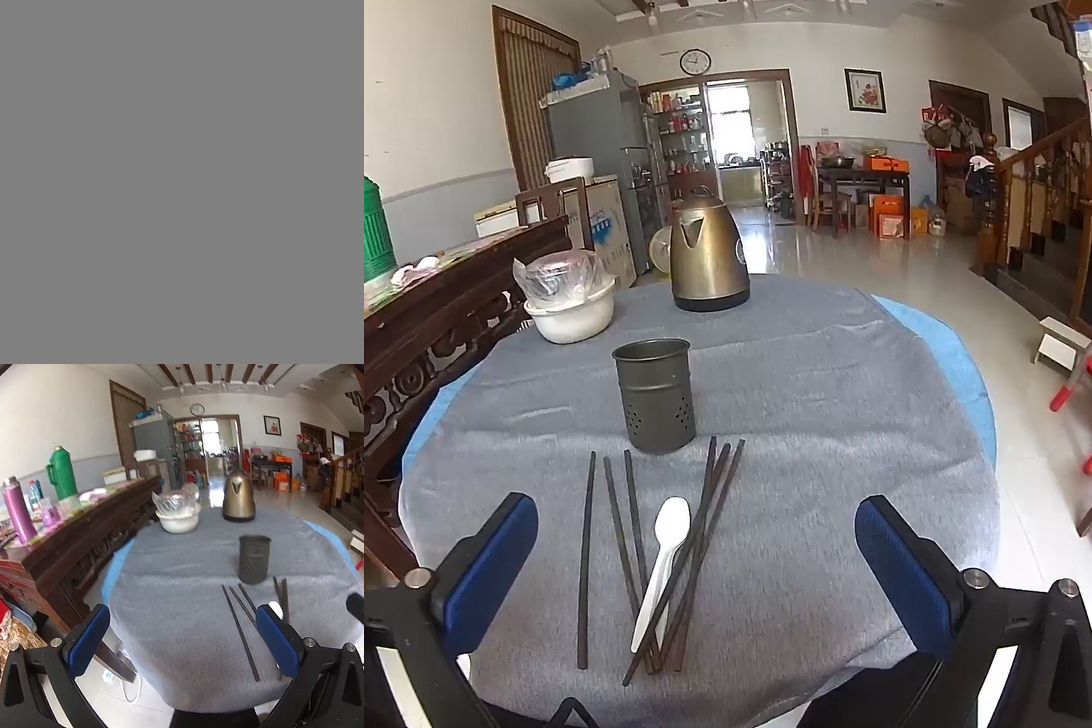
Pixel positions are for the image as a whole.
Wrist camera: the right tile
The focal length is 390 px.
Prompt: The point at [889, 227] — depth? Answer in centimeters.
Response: It's about 378.6cm away.

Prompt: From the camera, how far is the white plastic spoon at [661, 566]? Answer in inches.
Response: About 10.8in.

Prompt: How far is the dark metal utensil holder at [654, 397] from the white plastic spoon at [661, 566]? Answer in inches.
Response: I get 6.6in.

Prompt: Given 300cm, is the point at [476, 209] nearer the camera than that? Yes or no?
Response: Yes

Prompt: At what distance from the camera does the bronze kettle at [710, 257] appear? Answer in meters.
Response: Close to 0.682m.

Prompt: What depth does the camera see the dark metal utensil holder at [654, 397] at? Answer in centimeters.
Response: The depth is 38.1cm.

